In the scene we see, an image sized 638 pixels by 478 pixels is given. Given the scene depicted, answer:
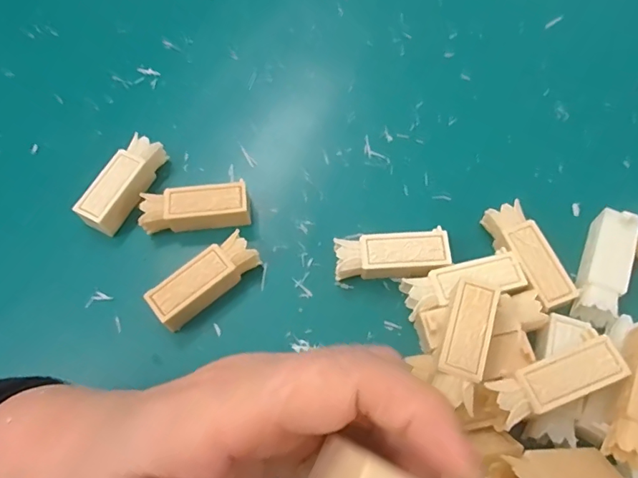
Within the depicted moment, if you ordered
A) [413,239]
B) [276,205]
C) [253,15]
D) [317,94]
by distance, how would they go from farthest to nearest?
[253,15] > [317,94] > [276,205] > [413,239]

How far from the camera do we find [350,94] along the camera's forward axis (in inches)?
12.86

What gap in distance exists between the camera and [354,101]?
325 mm

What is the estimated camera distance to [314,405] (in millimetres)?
120

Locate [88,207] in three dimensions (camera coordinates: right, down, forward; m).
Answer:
(-0.131, -0.018, 0.277)

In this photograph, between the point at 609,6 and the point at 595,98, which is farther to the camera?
the point at 609,6

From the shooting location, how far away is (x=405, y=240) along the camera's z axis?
263 millimetres

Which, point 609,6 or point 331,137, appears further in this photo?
point 609,6

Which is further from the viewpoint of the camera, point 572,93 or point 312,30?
point 312,30

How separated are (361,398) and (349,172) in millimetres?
200

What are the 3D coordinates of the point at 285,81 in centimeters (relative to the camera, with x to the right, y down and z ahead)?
(-2.3, -10.8, 33.6)

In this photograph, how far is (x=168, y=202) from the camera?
278mm

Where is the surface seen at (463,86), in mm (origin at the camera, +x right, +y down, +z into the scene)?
(98, -104, 331)

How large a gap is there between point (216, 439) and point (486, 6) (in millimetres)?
357

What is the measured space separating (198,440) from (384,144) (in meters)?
0.232

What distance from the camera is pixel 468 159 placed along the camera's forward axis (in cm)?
30.6

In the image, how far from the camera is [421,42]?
34.8cm

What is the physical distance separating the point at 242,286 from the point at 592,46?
0.947 feet

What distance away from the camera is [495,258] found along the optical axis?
25.9 centimetres

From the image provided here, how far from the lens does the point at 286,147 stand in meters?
0.314

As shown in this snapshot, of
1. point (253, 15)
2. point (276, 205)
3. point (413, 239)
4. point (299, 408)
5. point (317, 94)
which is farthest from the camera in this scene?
point (253, 15)

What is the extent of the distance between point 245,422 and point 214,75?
0.280 meters

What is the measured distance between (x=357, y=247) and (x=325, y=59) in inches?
6.10
